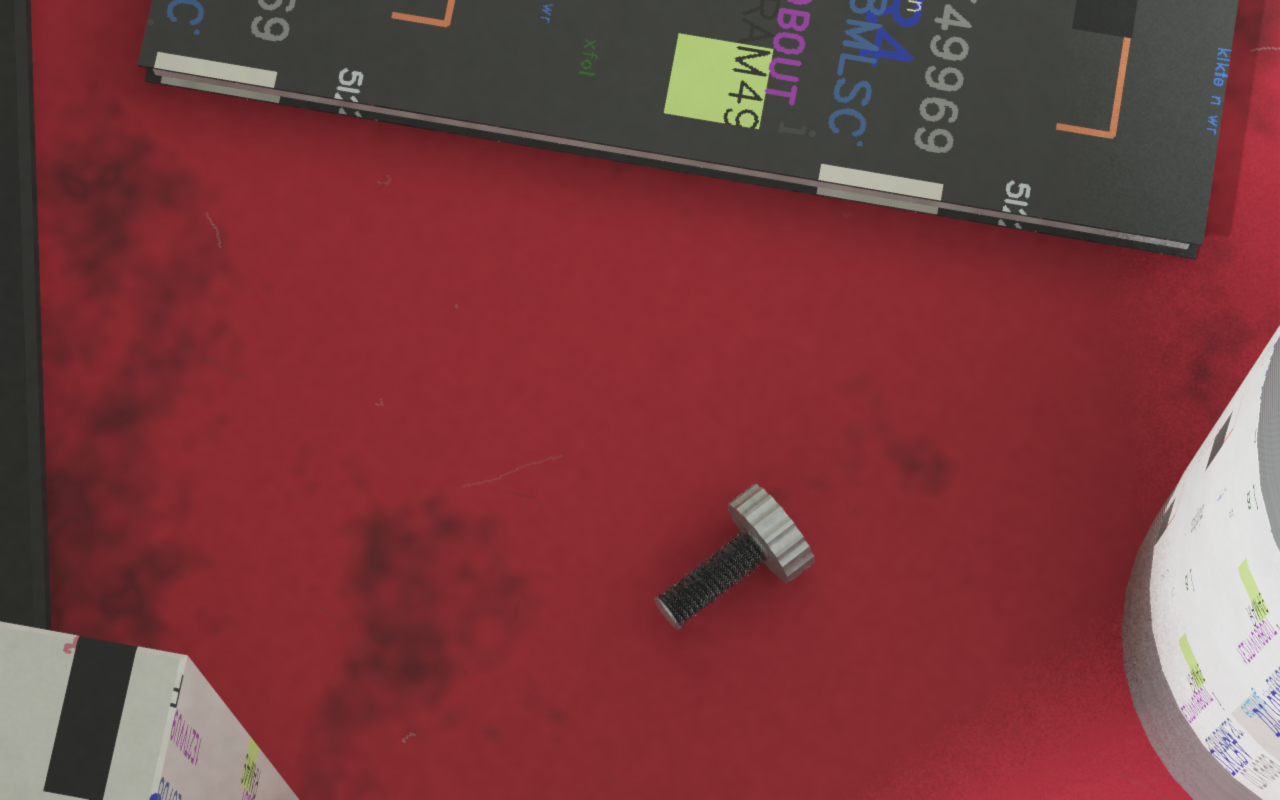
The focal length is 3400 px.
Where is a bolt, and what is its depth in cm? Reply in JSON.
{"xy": [740, 556], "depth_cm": 65.0}
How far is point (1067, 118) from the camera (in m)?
0.674
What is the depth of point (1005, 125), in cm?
67.4
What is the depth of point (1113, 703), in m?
0.656
